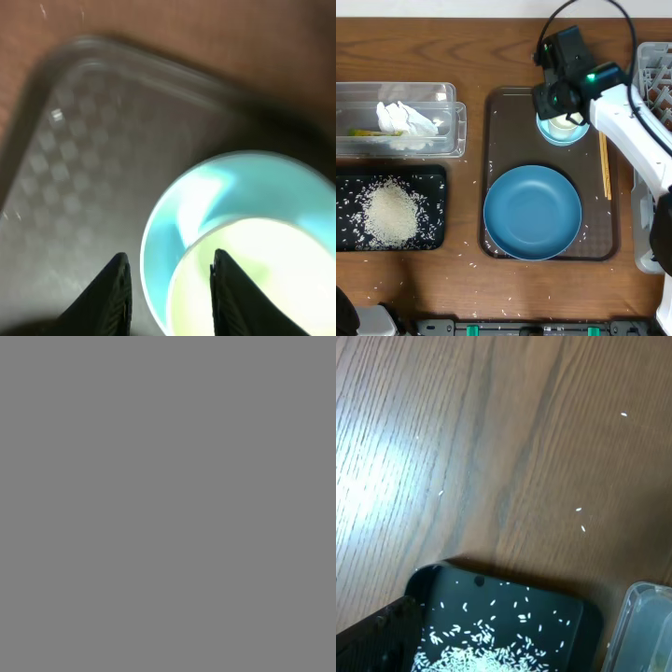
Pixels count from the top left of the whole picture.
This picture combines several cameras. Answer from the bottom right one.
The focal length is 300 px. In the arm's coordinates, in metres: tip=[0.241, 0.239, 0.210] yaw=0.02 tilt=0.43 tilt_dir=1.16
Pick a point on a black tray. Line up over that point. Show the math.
Black tray: pixel (497, 615)
Spot straight below the gripper: (504, 523)
Gap right in the image ≈ -0.008 m
Gap up in the image ≈ -0.096 m
Image right, in the arm's axes = (cos(yaw), sin(yaw)) = (cos(0.02), sin(0.02)) = (1.000, 0.020)
Image up, in the arm's axes = (-sin(yaw), cos(yaw)) = (-0.020, 1.000)
Move = gap right × image right + gap up × image up = -0.008 × (1.000, 0.020) + (-0.096) × (-0.020, 1.000) = (-0.006, -0.096) m
Goal = tip + move = (0.241, 0.239) + (-0.006, -0.096) = (0.235, 0.143) m
Distance to move = √((-0.006)² + (-0.096)²) = 0.096 m
Lined up before moving (within 0.02 m)? 0.096 ≥ 0.02, so no
